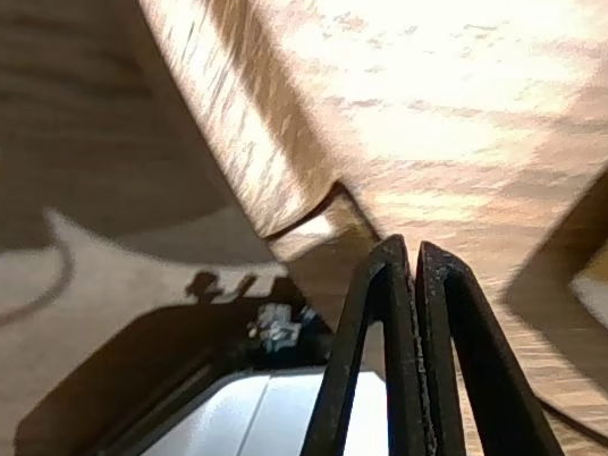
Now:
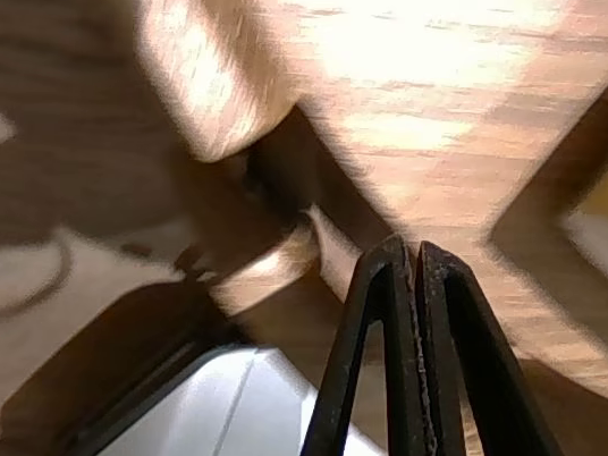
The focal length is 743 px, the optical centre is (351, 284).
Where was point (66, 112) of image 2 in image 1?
[86, 140]
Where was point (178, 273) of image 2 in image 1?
[191, 297]
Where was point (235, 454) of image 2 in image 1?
out of view
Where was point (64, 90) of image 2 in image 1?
[84, 118]
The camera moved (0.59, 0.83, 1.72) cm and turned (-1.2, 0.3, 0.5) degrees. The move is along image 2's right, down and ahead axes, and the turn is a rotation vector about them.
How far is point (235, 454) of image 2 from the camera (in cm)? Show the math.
Match in image 1: out of view, so can't triangulate
Estimated depth ≈ 52.0 cm
